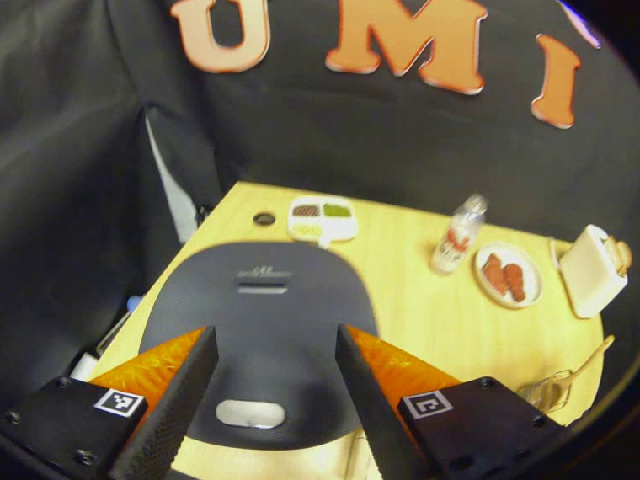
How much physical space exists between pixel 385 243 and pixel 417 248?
7.9cm

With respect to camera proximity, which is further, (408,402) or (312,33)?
(312,33)

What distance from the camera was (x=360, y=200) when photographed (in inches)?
30.85

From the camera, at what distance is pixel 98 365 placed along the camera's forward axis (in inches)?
12.16

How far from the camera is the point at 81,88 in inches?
16.36

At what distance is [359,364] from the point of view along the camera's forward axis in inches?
4.44

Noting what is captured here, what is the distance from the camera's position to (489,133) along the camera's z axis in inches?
20.14

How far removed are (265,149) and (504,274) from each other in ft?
2.50

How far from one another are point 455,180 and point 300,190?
0.47 meters

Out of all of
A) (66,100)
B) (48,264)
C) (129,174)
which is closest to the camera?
(66,100)

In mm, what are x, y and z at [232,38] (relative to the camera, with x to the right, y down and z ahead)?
(-200, -594, 480)

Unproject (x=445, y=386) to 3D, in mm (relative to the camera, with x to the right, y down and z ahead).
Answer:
(52, 65, 83)

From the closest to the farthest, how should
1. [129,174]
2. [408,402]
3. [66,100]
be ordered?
1. [408,402]
2. [66,100]
3. [129,174]

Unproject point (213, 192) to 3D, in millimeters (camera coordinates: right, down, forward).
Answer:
(-467, -238, 1101)

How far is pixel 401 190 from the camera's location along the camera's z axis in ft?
2.38

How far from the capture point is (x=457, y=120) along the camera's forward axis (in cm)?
52.4

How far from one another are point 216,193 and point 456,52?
1079mm

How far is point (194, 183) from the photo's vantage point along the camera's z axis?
1.03 metres

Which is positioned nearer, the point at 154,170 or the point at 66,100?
the point at 66,100

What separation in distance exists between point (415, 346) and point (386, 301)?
113 millimetres

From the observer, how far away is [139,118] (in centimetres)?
70.4

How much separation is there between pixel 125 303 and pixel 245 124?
1020 millimetres

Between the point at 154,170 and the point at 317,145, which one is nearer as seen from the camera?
the point at 317,145
